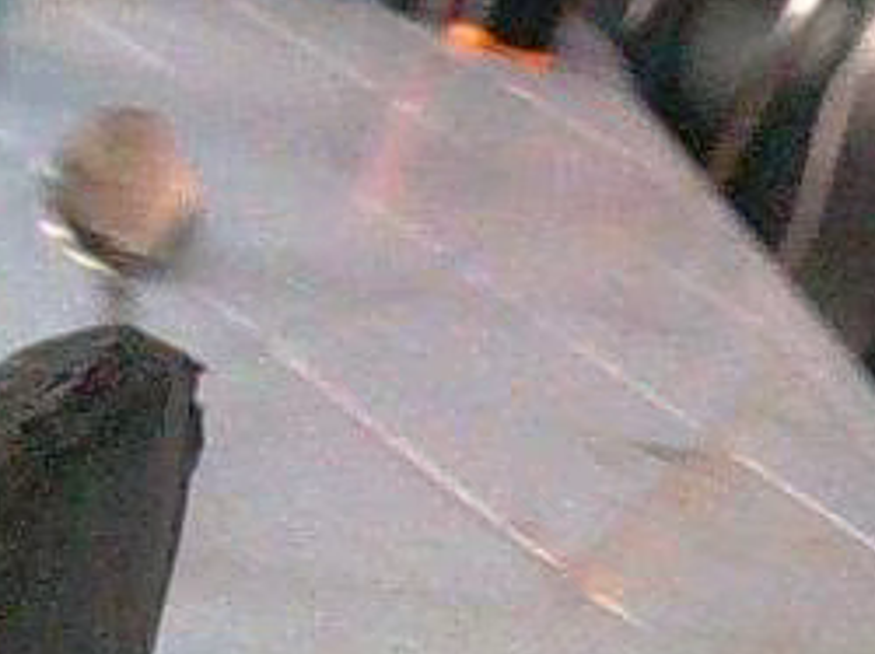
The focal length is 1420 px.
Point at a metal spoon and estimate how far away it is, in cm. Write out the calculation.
Pixel: (117, 187)
Opposite edges: (78, 132), (165, 263)
Apparent span = √((165 − 78)² + (263 − 132)²) = 157 px
Real span ≈ 4.5 cm
Distance from the camera = focal length × real span / apparent span = 1420 × 4.5 / 157 = 40.7 cm
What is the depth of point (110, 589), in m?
0.084
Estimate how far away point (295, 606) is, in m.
0.296
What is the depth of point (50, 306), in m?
0.363
